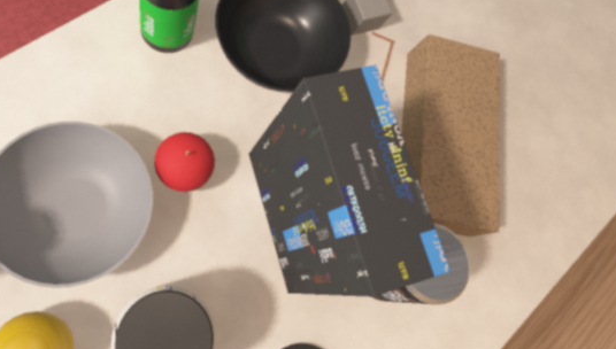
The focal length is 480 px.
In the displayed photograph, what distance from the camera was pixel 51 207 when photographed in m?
0.47

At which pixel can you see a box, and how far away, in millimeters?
(454, 132), 575 millimeters

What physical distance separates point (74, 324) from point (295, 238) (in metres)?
0.23

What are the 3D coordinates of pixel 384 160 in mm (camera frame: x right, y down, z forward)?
(54, -11, 356)

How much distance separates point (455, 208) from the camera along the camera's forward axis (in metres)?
0.55

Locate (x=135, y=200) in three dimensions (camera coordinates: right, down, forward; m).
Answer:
(-0.176, 0.027, 0.480)

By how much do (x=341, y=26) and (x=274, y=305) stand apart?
0.33 meters

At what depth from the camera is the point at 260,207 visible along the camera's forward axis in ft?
1.77

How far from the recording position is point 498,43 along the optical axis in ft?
2.29

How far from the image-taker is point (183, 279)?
49.8cm

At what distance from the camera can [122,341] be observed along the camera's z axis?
14.99 inches

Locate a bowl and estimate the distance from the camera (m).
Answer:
(282, 28), 0.595 m

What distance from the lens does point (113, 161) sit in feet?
1.58

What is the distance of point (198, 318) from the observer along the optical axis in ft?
1.32
